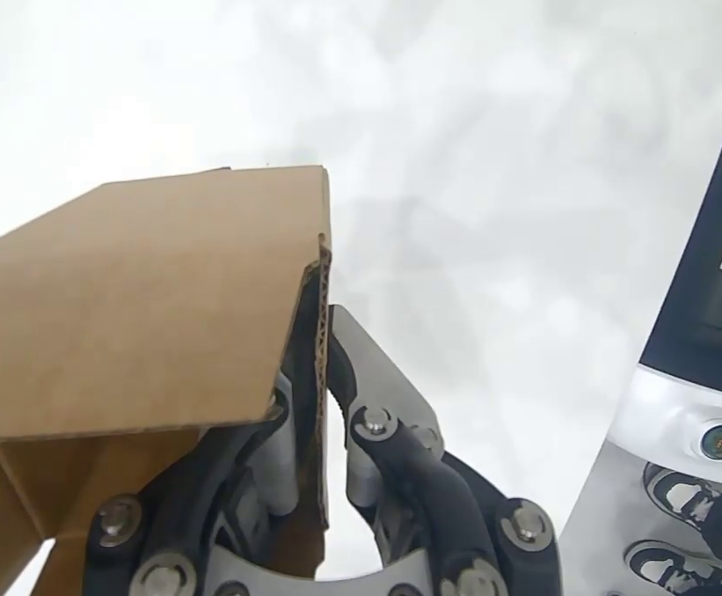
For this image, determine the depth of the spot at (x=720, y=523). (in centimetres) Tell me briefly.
The depth of the spot at (x=720, y=523) is 75.1 centimetres.
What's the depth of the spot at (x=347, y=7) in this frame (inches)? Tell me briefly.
From where the picture was taken, the spot at (x=347, y=7) is about 8.5 inches away.
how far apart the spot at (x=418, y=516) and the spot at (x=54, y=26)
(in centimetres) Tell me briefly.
Going straight from the spot at (x=418, y=516) to the spot at (x=54, y=26) covers 30.0 centimetres.
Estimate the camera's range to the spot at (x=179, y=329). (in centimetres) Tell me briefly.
From the lens, the spot at (x=179, y=329) is about 5.9 centimetres away.
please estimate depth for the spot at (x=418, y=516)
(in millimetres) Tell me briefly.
From the lens, the spot at (x=418, y=516) is about 72 millimetres away.
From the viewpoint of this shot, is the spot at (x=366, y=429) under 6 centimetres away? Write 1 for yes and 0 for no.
0
